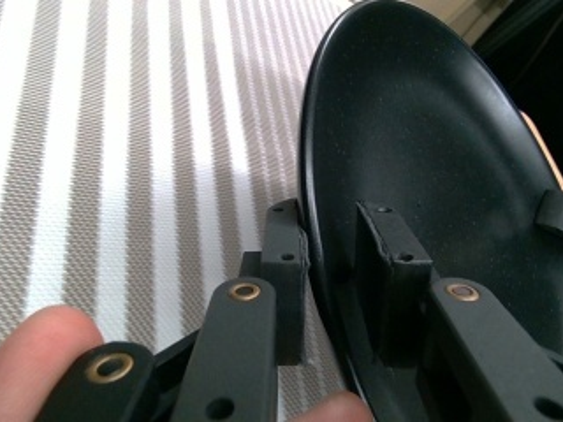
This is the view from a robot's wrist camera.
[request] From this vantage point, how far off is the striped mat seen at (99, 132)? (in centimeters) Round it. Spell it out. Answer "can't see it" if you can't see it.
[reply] eighteen centimetres
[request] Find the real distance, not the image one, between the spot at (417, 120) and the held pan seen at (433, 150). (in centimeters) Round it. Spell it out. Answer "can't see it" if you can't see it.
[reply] two centimetres
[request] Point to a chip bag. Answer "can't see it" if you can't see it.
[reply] can't see it
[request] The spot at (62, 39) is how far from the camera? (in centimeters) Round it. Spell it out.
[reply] twenty centimetres
